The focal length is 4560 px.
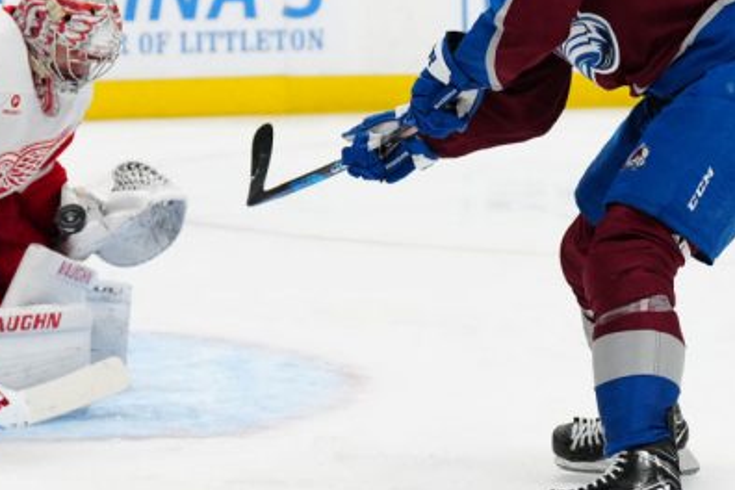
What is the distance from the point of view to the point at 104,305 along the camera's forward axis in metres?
8.14

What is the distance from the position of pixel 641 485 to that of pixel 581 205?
2.74ft

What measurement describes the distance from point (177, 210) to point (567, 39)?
2052 millimetres

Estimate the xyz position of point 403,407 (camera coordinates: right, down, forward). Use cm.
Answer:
(6, 28, 791)

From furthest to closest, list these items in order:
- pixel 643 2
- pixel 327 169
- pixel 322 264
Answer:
pixel 322 264 > pixel 327 169 > pixel 643 2

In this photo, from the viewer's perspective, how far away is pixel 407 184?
1398cm

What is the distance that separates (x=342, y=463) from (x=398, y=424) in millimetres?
610

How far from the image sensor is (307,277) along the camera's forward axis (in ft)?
35.2

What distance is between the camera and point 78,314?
7797mm

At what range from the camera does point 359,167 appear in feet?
22.3

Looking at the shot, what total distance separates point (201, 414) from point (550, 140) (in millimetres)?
8621

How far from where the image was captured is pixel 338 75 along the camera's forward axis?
18432 mm

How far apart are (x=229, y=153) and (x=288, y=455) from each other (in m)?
8.70

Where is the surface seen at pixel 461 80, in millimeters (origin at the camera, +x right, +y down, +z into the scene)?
(129, -226, 6258)

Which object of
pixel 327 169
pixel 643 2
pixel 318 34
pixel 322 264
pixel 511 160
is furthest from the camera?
pixel 318 34

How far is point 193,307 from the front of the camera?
9996mm

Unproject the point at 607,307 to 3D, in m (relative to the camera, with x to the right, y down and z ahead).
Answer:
(0.31, 0.08, 5.91)

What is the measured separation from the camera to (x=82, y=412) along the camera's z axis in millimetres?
7800

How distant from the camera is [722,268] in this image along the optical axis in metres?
10.9

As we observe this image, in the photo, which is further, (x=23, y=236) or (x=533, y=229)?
(x=533, y=229)

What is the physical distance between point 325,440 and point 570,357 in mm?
1472

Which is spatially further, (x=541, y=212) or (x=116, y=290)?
(x=541, y=212)

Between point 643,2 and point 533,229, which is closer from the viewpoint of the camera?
point 643,2
